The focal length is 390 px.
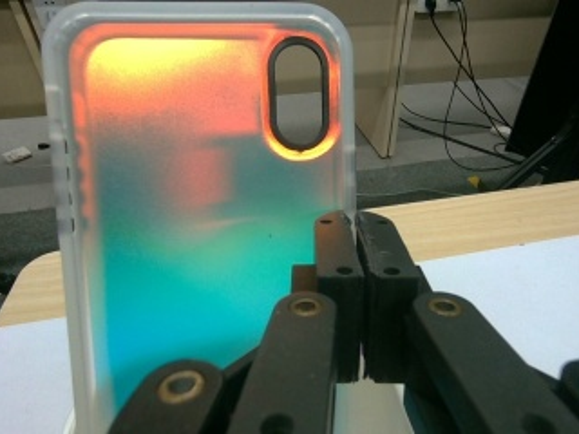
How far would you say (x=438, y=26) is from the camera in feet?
4.435

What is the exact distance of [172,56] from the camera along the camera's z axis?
0.401ft

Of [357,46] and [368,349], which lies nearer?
[368,349]

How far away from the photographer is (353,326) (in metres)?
0.078

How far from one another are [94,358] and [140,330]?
0.67 inches

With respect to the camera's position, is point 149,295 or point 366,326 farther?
point 149,295

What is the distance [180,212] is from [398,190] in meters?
1.410

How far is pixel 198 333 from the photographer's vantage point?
0.460ft

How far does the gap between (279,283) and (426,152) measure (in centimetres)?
167.4

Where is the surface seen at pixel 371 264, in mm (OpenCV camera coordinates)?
(17, 10, 80)

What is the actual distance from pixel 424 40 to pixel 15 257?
1.515 m

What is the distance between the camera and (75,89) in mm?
115

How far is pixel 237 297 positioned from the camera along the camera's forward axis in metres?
0.141

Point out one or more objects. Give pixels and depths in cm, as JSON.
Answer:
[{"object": "frosted translucent plastic phone case", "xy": [196, 208], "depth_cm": 13.4}]

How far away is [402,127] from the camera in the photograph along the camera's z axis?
6.135ft

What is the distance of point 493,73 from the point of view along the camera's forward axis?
1.505 metres

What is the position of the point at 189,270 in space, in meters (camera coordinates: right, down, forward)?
(-0.034, 0.018, 0.136)

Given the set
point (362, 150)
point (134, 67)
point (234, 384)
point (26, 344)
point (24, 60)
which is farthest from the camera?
point (362, 150)
